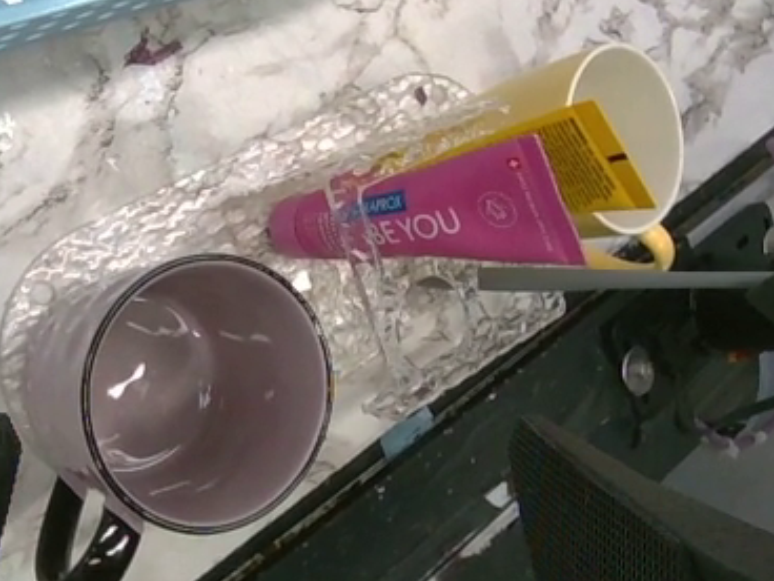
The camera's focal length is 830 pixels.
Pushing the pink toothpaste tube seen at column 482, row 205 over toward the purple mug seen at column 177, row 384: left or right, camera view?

Left.

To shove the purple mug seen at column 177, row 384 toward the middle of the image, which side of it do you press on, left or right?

Left.

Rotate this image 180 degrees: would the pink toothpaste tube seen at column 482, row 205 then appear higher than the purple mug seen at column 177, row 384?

No.

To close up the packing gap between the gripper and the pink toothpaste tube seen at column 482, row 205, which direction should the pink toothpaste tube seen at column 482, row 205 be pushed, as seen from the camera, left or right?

Left.

